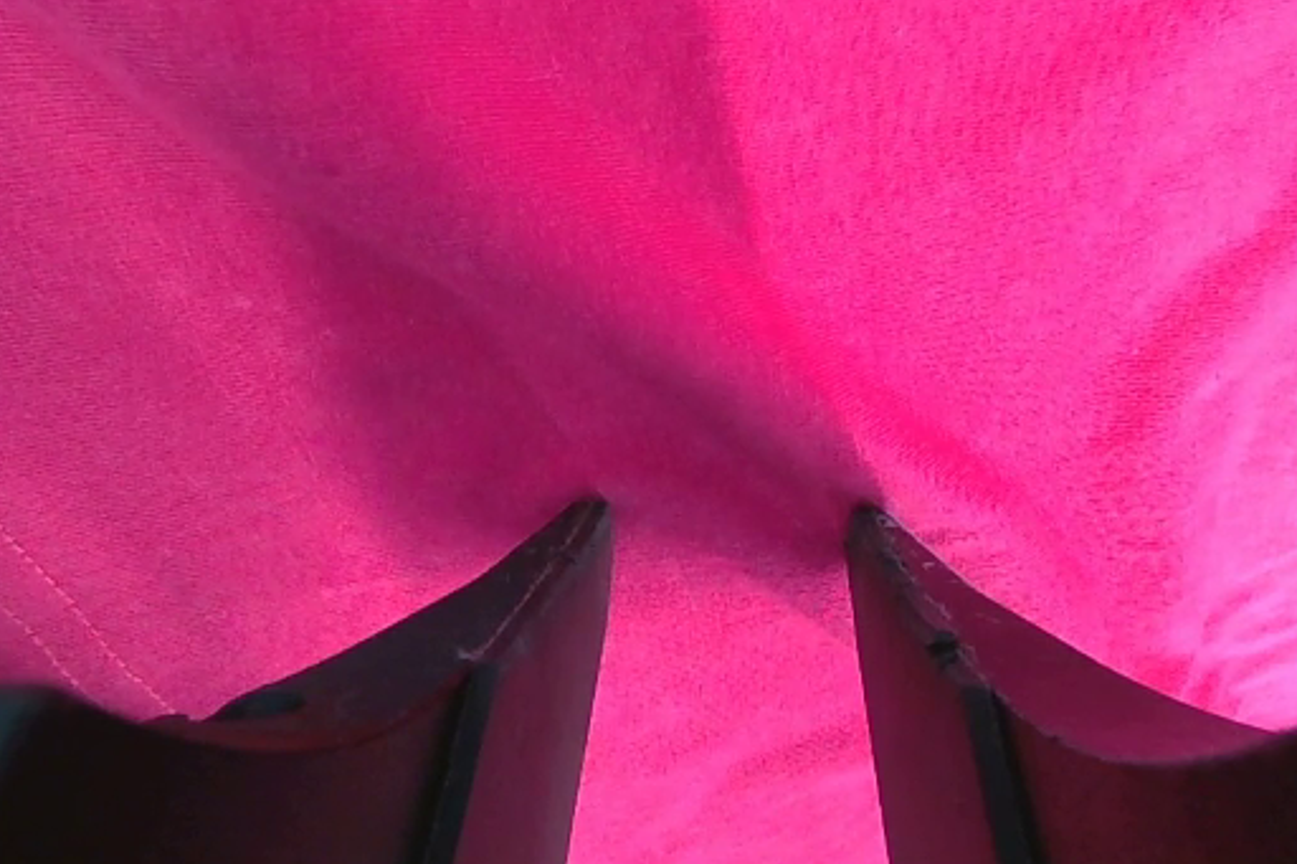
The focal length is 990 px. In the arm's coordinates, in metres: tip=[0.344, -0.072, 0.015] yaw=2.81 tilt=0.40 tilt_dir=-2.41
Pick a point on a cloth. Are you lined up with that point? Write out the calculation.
Cloth: at (1027, 163)
Going straight down, the gripper lands at: (719, 514)
Error right in the image ≈ 0.041 m
Error up in the image ≈ 0.053 m
Image right, in the arm's axes = (cos(yaw), sin(yaw)) = (cos(2.81), sin(2.81)) = (-0.946, 0.326)
Image up, in the arm's axes = (-sin(yaw), cos(yaw)) = (-0.326, -0.946)
Move = error right × image right + error up × image up = 0.041 × (-0.946, 0.326) + 0.053 × (-0.326, -0.946) = (-0.056, -0.037) m
Goal = tip + move = (0.344, -0.072) + (-0.056, -0.037) = (0.288, -0.109) m
Distance to move = √((-0.056)² + (-0.037)²) = 0.067 m
Lined up (within 0.02 m)? 0.067 ≥ 0.02, so no
